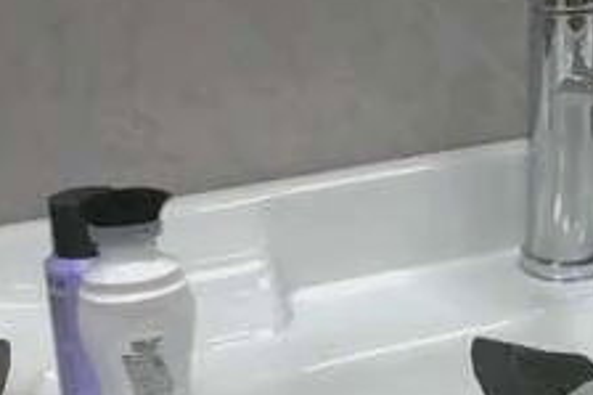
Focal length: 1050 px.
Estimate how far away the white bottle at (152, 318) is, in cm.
40.0
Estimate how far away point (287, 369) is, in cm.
57.0
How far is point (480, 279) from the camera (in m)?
0.643
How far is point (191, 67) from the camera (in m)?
0.645
